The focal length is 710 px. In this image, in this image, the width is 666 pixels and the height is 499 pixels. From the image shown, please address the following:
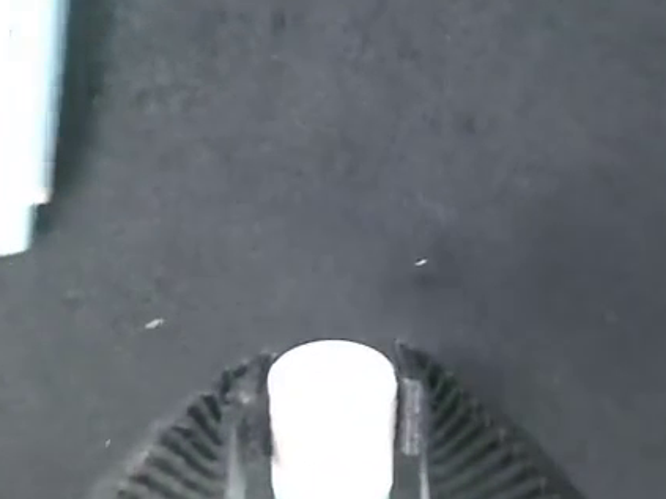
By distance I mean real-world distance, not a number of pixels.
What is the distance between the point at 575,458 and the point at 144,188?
0.374ft

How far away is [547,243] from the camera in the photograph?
0.466ft

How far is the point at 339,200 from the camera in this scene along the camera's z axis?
0.143m

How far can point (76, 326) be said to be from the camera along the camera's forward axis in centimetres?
16.4

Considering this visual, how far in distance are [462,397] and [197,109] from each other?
0.238 feet

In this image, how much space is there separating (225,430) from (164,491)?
0.047 ft

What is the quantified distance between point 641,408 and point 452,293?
51 millimetres

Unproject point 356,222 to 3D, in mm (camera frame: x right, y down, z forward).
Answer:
(5, -5, 145)

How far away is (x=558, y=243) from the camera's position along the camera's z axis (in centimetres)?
14.2

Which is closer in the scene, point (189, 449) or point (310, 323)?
point (189, 449)

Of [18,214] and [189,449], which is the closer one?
[189,449]

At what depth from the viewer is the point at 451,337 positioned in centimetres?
15.4

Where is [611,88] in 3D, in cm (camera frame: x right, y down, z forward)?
(5.1, -2.9, 12.8)

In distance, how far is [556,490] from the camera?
3.60 inches

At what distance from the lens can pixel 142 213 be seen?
0.148 metres

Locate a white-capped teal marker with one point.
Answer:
(331, 383)

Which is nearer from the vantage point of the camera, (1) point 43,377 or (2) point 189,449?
(2) point 189,449

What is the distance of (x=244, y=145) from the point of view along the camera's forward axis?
0.140m
